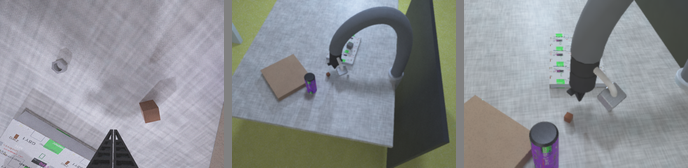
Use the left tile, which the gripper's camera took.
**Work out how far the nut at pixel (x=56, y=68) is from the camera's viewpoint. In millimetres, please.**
It's 112 millimetres away.

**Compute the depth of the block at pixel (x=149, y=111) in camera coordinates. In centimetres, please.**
The block at pixel (x=149, y=111) sits about 11.4 centimetres away.

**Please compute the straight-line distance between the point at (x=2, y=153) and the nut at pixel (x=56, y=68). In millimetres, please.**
Close to 144 millimetres.

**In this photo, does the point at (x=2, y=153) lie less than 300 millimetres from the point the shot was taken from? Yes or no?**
Yes

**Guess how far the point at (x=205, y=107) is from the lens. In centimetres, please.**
13.2 centimetres or so.

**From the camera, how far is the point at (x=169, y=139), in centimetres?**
Roughly 15.3 centimetres from the viewpoint.

